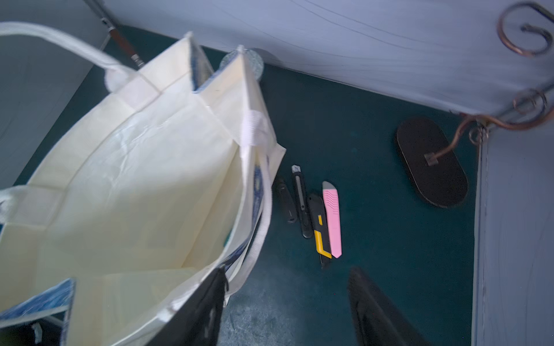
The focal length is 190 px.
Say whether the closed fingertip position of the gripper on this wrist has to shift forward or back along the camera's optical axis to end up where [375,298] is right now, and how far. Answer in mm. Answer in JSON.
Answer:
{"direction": "back", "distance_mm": 25}

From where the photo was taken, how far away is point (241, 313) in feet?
1.36

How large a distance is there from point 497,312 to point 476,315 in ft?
0.14

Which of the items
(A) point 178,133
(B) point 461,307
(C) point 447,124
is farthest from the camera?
(C) point 447,124

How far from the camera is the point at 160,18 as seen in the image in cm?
62.6

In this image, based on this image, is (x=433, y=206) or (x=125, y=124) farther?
(x=433, y=206)

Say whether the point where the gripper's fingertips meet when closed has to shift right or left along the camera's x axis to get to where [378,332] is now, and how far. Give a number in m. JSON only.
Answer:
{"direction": "right", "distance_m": 0.032}

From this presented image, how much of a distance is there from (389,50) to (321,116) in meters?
0.20

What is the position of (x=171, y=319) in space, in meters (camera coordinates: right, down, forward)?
(-0.037, 0.048, 0.067)

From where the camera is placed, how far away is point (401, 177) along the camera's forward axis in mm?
483

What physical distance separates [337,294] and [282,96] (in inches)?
19.07

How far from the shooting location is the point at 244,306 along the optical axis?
0.42 m

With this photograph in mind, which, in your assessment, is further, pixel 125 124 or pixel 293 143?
pixel 293 143

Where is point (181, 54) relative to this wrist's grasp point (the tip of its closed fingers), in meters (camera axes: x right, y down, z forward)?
(-0.115, -0.177, 0.130)

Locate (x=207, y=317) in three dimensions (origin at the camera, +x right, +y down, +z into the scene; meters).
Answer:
(-0.030, 0.057, 0.080)

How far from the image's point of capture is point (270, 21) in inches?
20.16

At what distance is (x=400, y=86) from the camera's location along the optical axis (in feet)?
1.74

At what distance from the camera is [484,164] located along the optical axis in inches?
19.03

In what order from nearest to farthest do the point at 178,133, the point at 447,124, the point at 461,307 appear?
the point at 178,133 → the point at 461,307 → the point at 447,124

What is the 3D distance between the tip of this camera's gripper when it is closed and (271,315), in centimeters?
39.5

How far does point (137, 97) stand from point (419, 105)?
0.64 metres

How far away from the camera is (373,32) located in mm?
438

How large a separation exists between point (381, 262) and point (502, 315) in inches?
9.68

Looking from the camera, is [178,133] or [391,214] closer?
[178,133]

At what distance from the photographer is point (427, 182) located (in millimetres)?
456

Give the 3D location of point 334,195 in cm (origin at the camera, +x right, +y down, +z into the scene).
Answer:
(13.2, 5.6, 46.9)

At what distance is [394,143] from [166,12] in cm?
76.4
